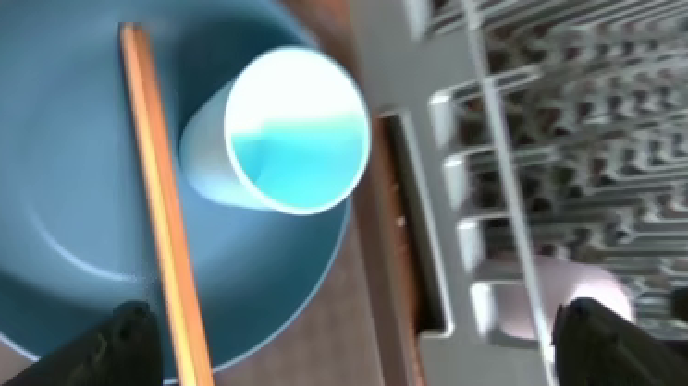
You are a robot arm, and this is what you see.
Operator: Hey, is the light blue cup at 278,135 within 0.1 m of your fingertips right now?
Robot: No
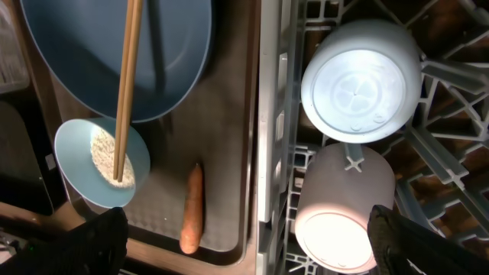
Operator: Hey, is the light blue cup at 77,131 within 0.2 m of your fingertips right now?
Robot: No
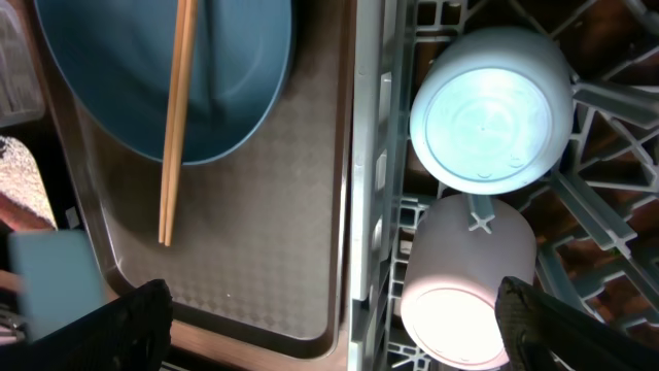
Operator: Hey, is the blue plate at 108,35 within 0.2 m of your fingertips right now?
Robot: No
